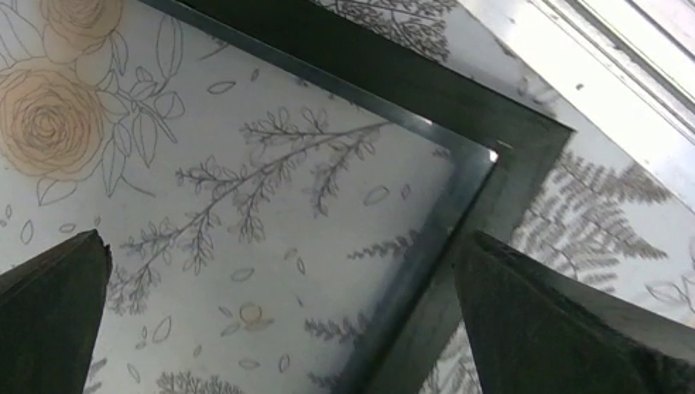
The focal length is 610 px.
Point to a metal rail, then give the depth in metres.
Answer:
[666, 93], 0.189 metres

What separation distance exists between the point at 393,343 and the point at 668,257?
90mm

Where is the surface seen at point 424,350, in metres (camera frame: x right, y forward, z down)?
(0.023, 0.194, 0.047)

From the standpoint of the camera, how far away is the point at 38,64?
0.601 feet

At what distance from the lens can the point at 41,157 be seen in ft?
0.628

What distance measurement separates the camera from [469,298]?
0.477ft

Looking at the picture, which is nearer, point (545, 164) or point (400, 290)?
point (545, 164)

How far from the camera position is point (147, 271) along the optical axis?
7.98 inches

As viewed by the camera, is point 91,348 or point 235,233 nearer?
point 91,348

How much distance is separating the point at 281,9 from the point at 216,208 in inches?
2.64

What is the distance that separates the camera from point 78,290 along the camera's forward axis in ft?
0.411

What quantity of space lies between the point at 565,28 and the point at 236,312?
0.136 meters

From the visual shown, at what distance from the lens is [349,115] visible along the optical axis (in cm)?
18.8

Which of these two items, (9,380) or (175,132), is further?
(175,132)

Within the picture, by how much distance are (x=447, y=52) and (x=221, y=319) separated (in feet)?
0.375

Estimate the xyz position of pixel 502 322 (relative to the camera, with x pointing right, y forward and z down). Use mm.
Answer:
(29, 122, 24)

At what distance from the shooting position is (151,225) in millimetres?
198

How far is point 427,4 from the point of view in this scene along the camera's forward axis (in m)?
0.180
